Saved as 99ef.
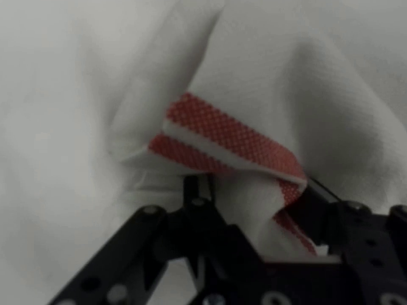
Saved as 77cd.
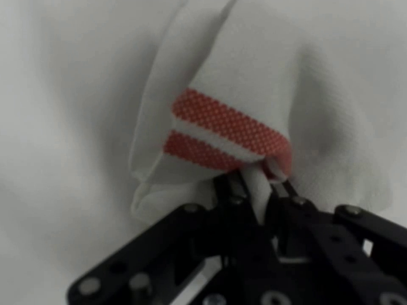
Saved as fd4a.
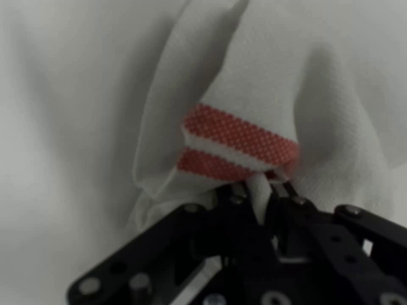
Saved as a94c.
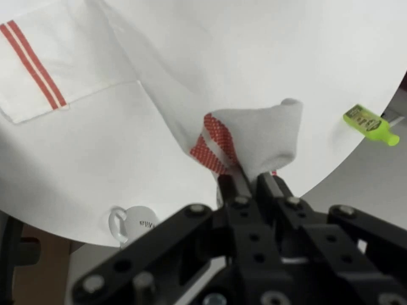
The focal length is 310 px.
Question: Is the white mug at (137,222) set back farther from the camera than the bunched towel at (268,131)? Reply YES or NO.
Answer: YES

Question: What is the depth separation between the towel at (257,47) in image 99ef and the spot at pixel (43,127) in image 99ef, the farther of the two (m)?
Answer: Roughly 0.03 metres.

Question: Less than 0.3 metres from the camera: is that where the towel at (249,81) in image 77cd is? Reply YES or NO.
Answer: YES

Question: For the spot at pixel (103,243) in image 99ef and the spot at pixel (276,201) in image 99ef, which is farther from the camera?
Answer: The spot at pixel (103,243) in image 99ef is further away.

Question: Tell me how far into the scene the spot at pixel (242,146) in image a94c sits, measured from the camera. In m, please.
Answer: It's about 0.17 metres away.

